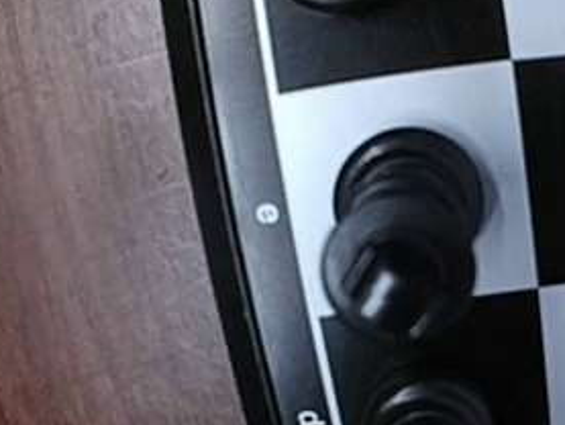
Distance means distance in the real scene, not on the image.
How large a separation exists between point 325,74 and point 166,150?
3.6cm

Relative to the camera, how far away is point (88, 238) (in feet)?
0.402

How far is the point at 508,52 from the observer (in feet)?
0.282

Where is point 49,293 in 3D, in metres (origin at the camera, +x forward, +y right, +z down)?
(0.126, -0.044, 0.014)

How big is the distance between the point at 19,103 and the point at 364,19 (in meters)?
0.067

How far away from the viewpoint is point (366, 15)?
8.9 centimetres

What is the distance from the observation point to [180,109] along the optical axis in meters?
0.099

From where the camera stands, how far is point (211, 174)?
0.327 ft

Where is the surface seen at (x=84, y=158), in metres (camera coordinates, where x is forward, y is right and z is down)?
(0.120, -0.035, -0.010)

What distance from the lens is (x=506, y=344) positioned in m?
0.093

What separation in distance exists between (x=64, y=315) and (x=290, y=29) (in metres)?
0.069

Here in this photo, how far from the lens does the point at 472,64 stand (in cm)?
8.7

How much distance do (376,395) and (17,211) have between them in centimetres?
7.5

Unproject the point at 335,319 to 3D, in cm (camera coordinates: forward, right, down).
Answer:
(9.7, 0.7, 1.5)

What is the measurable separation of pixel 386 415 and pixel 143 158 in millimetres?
59

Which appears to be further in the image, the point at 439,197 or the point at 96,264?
the point at 96,264

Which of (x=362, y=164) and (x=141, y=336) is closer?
(x=362, y=164)

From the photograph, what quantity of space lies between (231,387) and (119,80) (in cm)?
5.7

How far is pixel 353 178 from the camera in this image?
0.289 feet

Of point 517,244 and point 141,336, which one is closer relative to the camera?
point 517,244

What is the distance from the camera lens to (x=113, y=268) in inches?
4.82
